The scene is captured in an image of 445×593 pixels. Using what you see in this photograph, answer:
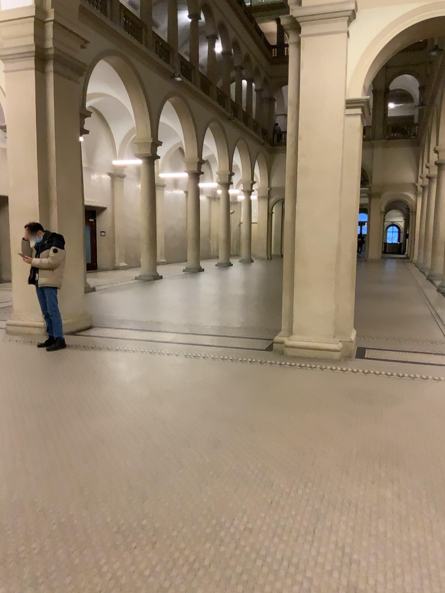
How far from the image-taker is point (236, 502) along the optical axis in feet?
9.34

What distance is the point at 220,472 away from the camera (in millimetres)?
3211

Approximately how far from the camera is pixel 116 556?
7.77 feet

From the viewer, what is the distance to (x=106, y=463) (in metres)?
3.31

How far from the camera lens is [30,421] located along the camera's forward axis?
4012mm

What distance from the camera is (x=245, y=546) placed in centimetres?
245

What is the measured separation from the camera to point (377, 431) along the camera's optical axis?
3.91m

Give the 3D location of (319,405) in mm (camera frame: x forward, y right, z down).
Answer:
(4477, 893, 1050)

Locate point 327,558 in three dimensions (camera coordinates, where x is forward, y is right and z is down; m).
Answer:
(2.37, 0.51, 1.29)

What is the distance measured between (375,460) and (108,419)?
6.95 feet

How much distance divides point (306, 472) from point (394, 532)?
2.39 feet

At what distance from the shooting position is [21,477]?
10.2 feet

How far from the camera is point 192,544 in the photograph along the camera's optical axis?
2.47 meters

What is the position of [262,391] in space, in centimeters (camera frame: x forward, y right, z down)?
(488, 40, 101)

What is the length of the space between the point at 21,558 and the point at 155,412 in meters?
1.97
